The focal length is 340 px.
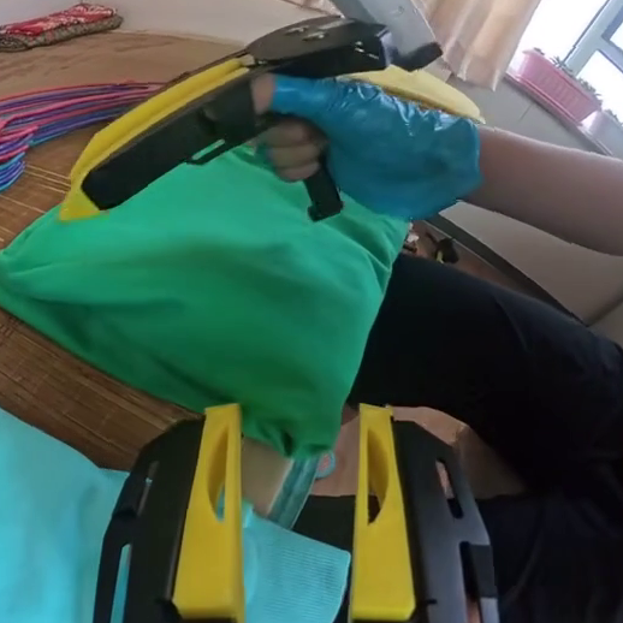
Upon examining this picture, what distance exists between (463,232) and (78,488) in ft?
6.586

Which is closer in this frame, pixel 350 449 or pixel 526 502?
pixel 526 502

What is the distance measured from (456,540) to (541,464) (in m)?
0.347

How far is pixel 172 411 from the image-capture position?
19.8cm

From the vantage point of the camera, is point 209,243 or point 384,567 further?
point 209,243

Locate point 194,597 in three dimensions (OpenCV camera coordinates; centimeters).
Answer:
(-2.4, 5.5, 4.9)

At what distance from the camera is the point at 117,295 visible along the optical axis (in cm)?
20.3

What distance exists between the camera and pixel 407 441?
0.093 meters

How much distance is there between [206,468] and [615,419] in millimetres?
386

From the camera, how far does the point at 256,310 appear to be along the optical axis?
229 millimetres

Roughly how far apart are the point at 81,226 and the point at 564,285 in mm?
2278

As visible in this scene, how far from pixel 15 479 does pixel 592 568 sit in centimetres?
39.9

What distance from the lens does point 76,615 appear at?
0.292 ft

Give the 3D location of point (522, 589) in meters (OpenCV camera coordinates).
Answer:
(0.153, 0.182, 0.155)

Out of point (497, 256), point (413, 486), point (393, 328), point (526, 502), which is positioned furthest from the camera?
point (497, 256)

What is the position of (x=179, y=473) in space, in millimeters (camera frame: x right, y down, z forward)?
(-36, 42, 81)

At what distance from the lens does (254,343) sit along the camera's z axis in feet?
0.709

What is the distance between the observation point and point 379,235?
32.0 cm

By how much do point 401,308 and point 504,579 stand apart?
0.893ft

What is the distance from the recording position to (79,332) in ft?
0.656

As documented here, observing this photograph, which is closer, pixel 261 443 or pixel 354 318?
pixel 261 443

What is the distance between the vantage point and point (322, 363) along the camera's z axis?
22.2cm

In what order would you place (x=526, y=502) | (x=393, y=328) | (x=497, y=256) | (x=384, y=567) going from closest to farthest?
(x=384, y=567)
(x=526, y=502)
(x=393, y=328)
(x=497, y=256)
